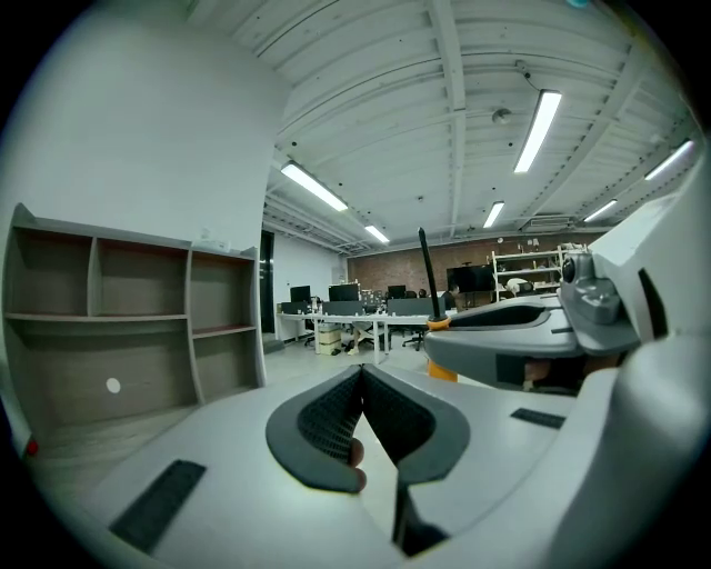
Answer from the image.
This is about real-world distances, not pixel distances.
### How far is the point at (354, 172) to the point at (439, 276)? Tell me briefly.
Roughly 3.60 metres in a straight line.

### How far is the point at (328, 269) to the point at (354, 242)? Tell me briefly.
Roughly 1.17 metres in a straight line.

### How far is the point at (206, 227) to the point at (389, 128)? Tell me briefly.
Roughly 1.97 metres in a straight line.

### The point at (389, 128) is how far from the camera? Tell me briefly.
Depth: 1.43 metres.

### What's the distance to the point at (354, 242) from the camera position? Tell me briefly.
About 4.79 metres.

